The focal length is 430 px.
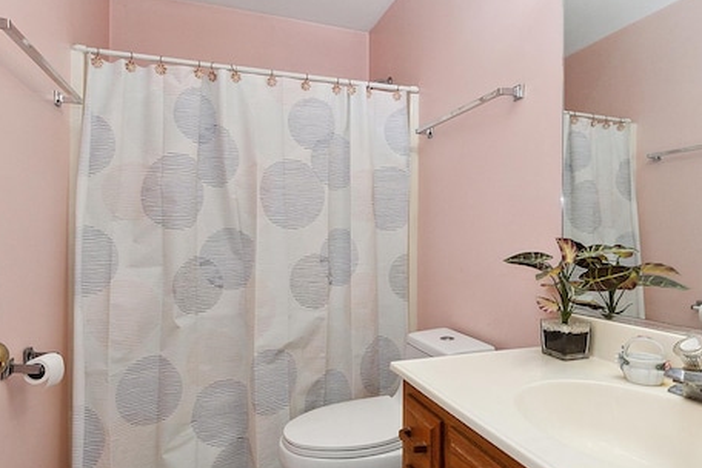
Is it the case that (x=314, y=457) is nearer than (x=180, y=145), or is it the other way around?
(x=314, y=457)

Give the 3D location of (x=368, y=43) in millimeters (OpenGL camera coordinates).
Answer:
(119, 1174, -2685)

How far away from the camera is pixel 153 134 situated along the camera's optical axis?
5.66 ft

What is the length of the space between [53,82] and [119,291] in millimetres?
742

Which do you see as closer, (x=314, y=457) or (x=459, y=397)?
(x=459, y=397)

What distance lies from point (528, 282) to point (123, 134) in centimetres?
155

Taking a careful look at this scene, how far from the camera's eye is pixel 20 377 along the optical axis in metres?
1.25

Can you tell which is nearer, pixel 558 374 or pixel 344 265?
pixel 558 374

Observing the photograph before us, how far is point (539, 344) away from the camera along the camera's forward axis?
125 cm

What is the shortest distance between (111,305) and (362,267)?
3.26ft

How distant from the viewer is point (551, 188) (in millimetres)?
1222

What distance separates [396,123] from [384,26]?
0.79 metres

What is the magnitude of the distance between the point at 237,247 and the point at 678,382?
4.97 ft

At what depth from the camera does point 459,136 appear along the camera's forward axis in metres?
1.69

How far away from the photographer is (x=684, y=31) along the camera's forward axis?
0.90m

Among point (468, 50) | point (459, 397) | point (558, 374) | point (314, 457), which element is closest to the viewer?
point (459, 397)

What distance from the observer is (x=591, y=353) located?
104 centimetres

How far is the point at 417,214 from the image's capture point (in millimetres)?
2014

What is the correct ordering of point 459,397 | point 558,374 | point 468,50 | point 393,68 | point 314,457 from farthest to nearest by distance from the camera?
point 393,68 > point 468,50 > point 314,457 > point 558,374 > point 459,397

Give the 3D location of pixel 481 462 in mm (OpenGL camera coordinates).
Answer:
(212, -370, -669)

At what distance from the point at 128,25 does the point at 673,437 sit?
2762 mm

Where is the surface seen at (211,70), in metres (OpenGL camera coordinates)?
(-0.55, 0.66, -1.77)

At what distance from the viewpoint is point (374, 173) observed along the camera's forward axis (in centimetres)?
196
